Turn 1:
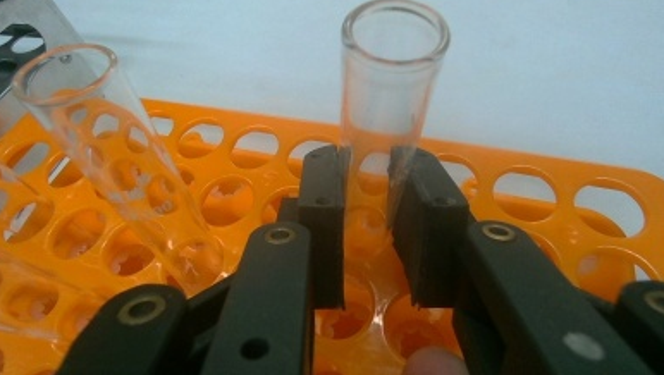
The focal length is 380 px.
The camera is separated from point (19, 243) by 125 millimetres.
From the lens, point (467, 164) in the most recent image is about 118 millimetres away.
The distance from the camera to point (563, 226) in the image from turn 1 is 100 millimetres.
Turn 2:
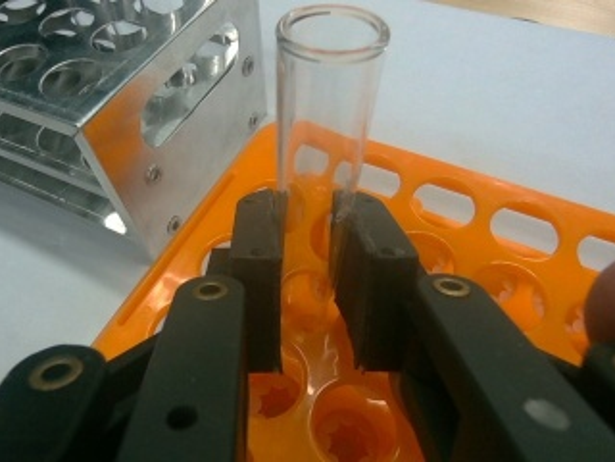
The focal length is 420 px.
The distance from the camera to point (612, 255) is 170 millimetres.
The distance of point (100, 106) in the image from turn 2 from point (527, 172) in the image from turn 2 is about 178 millimetres.
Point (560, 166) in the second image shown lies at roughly 198 millimetres from the camera.
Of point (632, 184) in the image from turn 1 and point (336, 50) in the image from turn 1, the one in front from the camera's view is point (632, 184) in the image from turn 1.
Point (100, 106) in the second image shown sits 113 millimetres from the camera.
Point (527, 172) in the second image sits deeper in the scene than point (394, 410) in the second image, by 115 millimetres.
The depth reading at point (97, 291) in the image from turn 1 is 111 millimetres.
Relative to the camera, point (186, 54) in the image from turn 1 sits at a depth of 256 millimetres.
